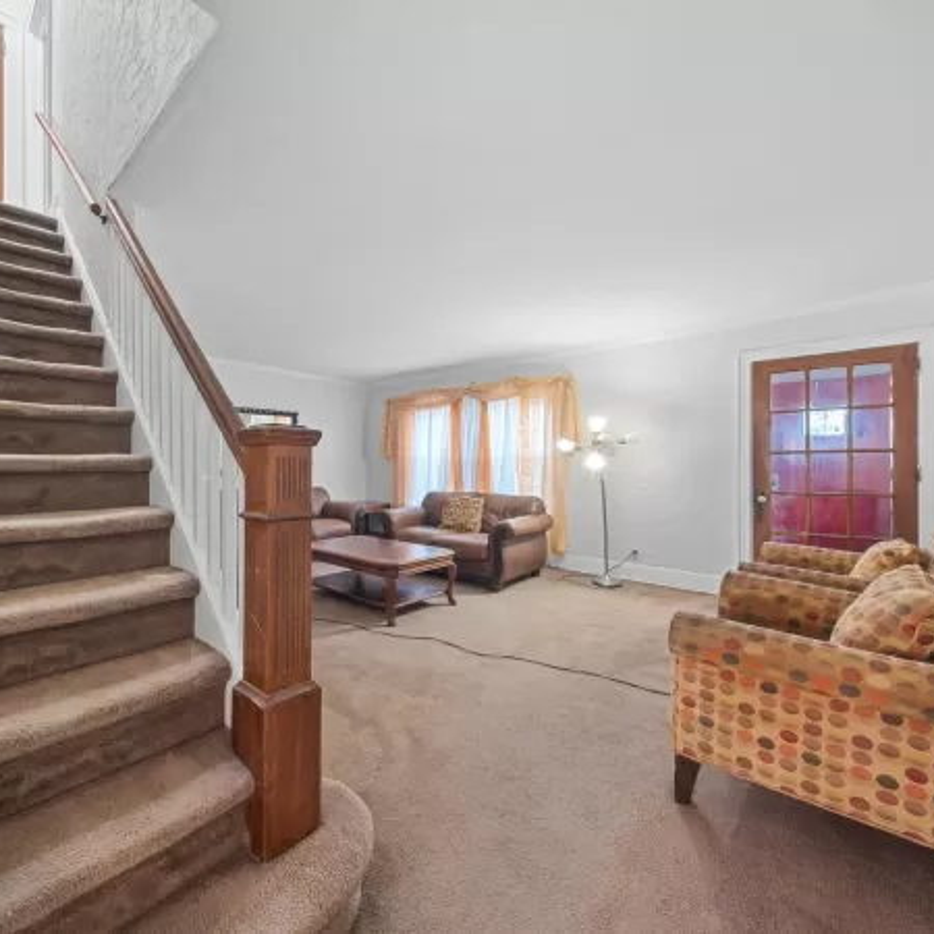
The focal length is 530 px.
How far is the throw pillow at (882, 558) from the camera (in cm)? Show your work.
Edge pixels: (849, 574), (922, 550)
Actual size ≈ 33.1 cm
Size in pixels = √((922 − 849)² + (574 − 550)²) = 77 px
Depth = focal length × actual size ÷ size in pixels = 530 × 33.1 ÷ 77 = 227.8 cm
